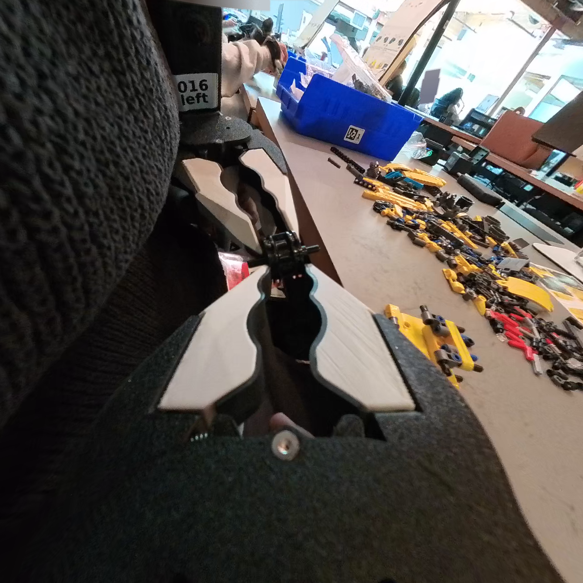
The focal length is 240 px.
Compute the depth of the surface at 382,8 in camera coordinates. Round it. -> 168 in
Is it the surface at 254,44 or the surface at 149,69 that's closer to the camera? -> The surface at 149,69
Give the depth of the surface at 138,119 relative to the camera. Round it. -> 3 in
